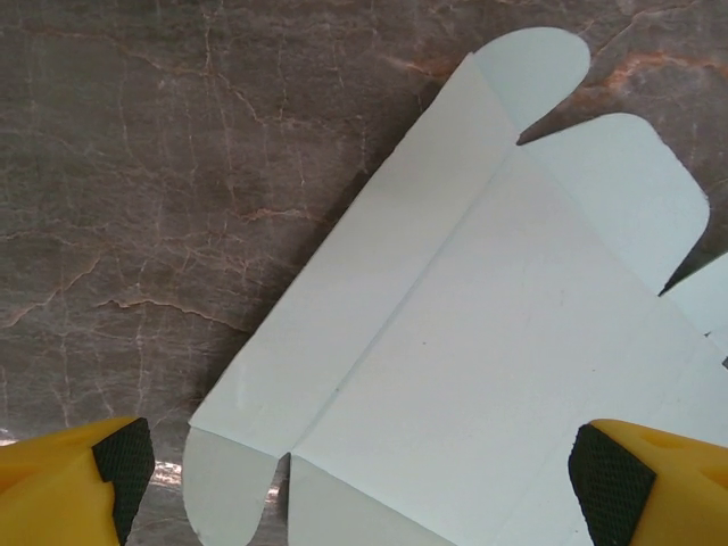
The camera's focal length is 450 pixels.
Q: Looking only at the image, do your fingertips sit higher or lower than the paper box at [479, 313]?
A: Lower
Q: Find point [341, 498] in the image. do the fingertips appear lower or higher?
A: Higher
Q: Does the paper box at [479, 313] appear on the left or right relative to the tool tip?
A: Right
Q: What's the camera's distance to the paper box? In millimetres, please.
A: Approximately 167 millimetres
